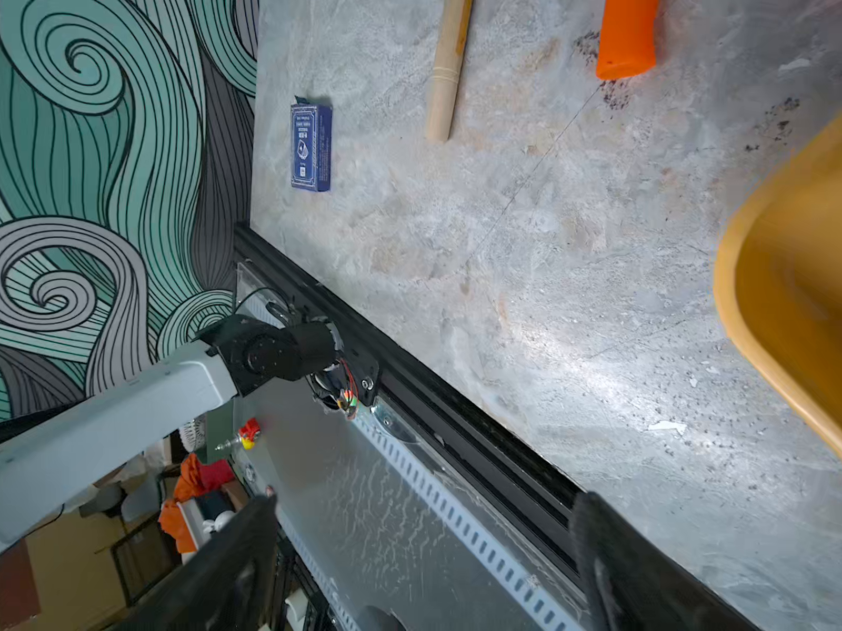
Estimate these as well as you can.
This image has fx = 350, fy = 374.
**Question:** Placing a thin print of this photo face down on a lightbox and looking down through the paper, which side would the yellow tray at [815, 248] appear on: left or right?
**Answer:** left

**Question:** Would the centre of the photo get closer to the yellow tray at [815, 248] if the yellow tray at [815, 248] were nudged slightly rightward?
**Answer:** no

